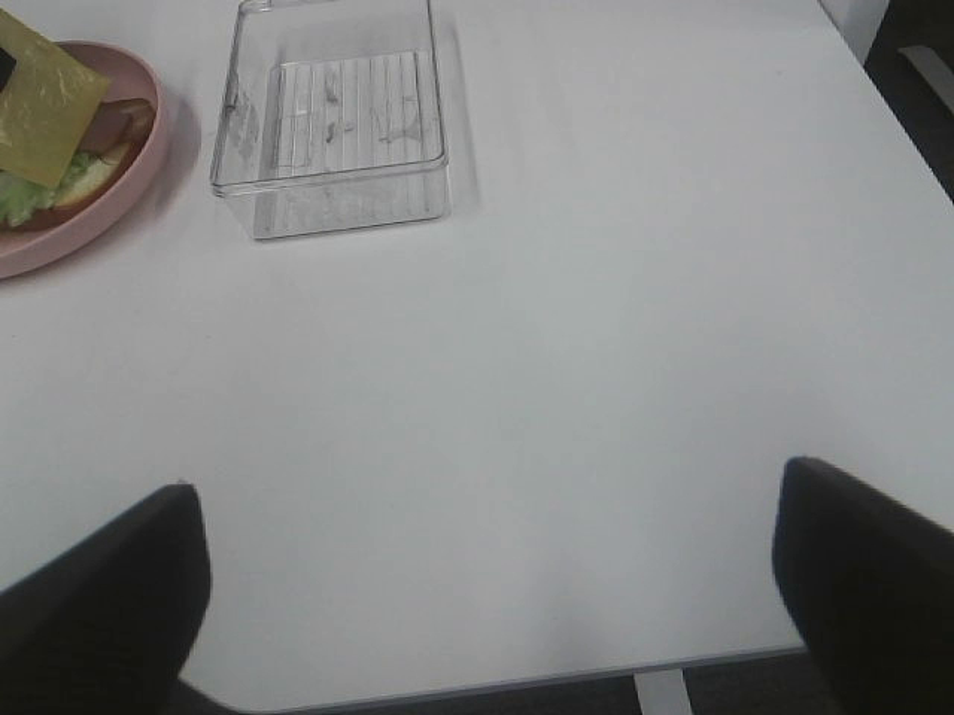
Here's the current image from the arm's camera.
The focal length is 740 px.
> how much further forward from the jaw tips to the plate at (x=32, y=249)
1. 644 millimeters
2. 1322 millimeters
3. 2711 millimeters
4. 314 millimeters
4
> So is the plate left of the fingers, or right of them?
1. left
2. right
1
